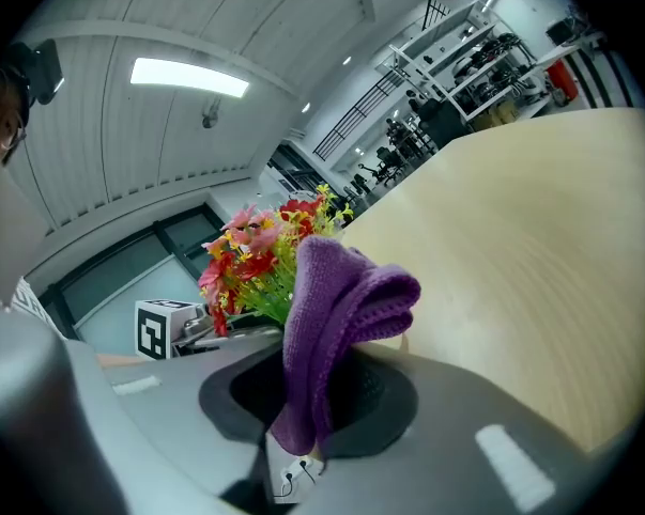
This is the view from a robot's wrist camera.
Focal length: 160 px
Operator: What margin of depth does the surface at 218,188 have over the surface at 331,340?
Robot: 94.8 inches
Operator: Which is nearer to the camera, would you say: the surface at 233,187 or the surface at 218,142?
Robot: the surface at 218,142
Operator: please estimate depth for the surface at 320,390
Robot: 3.0 inches
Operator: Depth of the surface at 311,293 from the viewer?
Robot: 3.1 inches
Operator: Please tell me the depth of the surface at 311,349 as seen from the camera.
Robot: 3.1 inches
